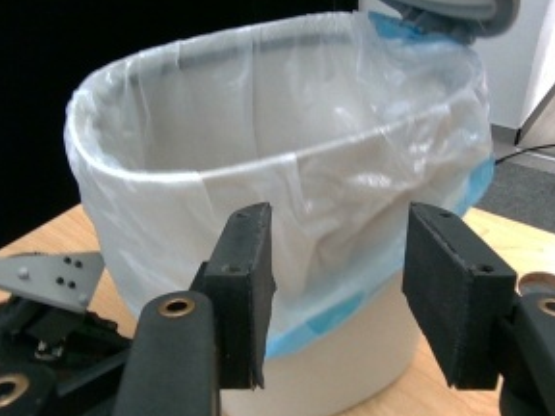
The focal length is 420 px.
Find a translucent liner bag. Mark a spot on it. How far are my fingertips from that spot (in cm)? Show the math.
Where the fingertips would meet: at (336, 245), depth ≈ 11.2 cm
Translucent liner bag: at (311, 112), depth ≈ 33.7 cm
Ahead = object depth - fingertip depth = 33.7 - 11.2 = 22.5 cm
Right of the fingertips ≈ -0.2 cm
Down from the fingertips ≈ -9.1 cm
Distance = sqrt(ahead^2 + right^2 + down^2) = sqrt(22.5^2 + (-0.2)^2 + (-9.1)^2) = 24.3 cm
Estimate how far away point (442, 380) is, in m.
0.33
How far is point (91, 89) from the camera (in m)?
0.24
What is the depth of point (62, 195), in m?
1.38
